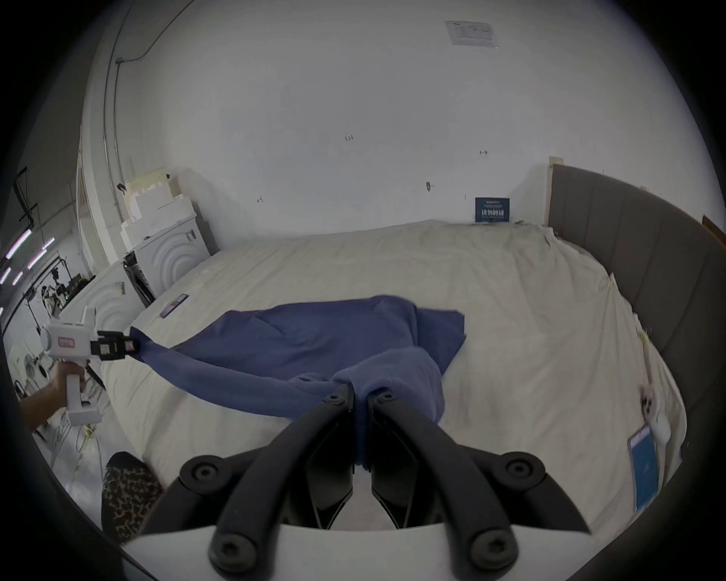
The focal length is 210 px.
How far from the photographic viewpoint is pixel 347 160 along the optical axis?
3.030 feet

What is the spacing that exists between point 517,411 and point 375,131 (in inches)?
43.04

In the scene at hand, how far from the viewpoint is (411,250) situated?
71.1 cm

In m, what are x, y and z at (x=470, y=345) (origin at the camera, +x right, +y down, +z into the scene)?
(0.193, 0.098, 0.349)

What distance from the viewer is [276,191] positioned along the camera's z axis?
110.7 centimetres

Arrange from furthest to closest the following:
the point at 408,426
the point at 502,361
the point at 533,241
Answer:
the point at 533,241, the point at 502,361, the point at 408,426

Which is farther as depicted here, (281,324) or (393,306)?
(281,324)

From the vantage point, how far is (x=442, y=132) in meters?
0.740

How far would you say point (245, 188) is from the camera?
1.135 metres

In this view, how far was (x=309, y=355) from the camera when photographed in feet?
1.252

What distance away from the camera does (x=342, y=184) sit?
1.003 m

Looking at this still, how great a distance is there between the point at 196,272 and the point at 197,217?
70.7 centimetres

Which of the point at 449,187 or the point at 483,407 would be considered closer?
the point at 483,407

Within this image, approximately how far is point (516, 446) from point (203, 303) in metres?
0.976

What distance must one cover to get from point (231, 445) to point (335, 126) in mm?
1202

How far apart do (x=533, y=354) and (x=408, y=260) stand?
0.445m

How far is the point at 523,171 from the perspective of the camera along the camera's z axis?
716mm

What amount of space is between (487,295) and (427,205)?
669mm

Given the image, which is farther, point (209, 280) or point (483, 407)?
point (209, 280)

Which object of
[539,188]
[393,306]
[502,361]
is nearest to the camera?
[502,361]

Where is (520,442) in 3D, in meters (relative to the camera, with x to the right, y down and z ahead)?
(0.215, 0.207, 0.192)

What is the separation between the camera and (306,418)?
7.2cm

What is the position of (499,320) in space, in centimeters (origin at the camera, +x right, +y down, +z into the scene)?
(27.2, 5.9, 37.3)
